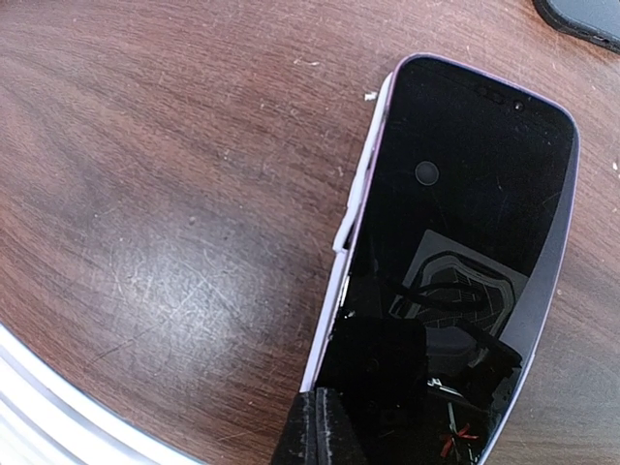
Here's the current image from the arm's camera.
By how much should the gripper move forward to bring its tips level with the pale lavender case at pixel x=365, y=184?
2.8 centimetres
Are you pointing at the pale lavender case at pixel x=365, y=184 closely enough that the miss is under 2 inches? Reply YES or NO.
NO
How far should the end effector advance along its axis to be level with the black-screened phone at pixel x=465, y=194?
2.4 centimetres
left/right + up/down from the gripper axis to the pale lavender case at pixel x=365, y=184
1.3 centimetres right and 6.2 centimetres up
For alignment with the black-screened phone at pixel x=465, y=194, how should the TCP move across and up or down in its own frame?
4.2 centimetres right and 6.1 centimetres up
